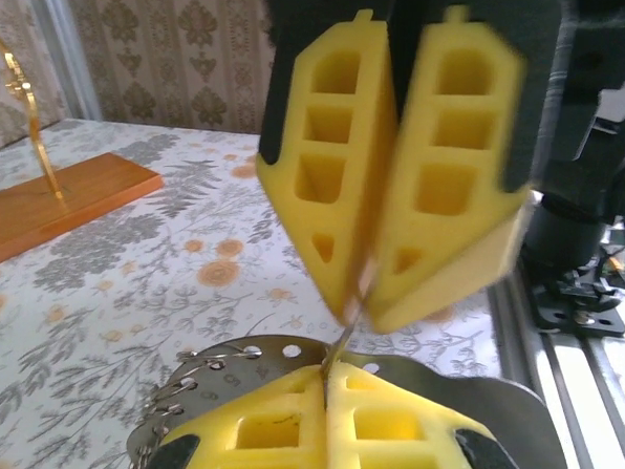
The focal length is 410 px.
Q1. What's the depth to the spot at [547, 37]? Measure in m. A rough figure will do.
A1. 0.07

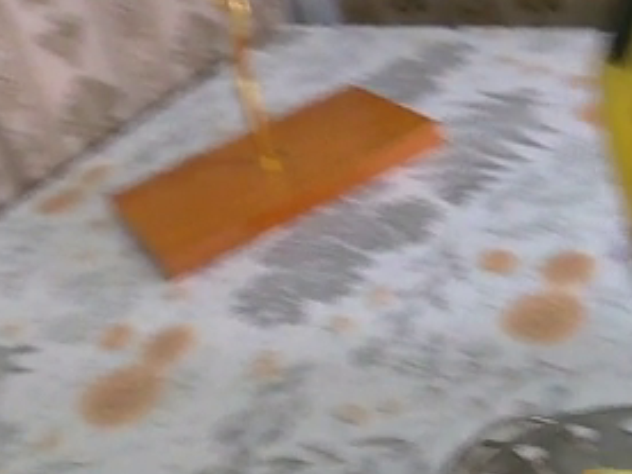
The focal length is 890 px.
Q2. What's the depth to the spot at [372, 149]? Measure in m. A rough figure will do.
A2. 0.60

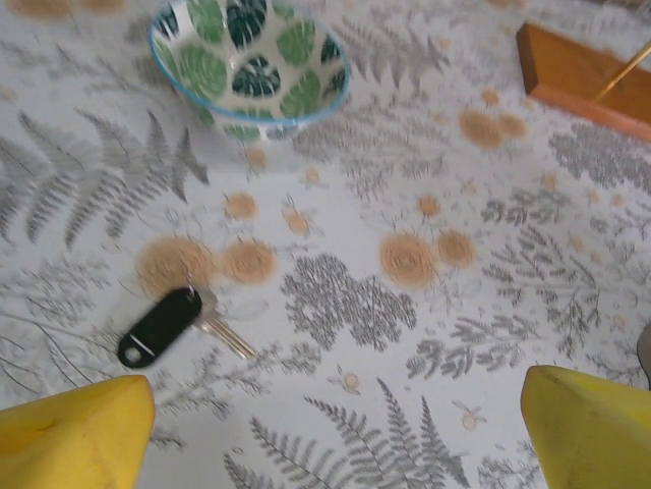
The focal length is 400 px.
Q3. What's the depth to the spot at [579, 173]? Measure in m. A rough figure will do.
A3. 0.37

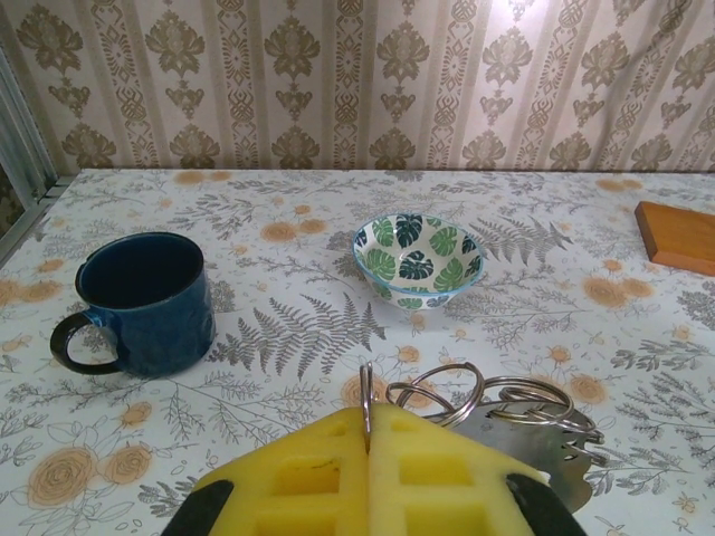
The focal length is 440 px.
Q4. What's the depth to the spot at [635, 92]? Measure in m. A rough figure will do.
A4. 0.62

